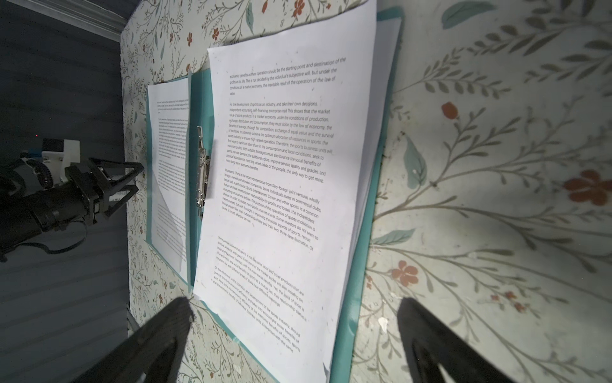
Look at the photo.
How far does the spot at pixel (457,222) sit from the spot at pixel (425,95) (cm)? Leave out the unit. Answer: 7.2
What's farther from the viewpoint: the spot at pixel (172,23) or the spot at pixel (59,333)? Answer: spot at pixel (59,333)
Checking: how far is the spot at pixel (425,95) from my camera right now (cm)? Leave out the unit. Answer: 12.8
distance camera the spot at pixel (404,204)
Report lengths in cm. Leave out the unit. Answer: 13.8
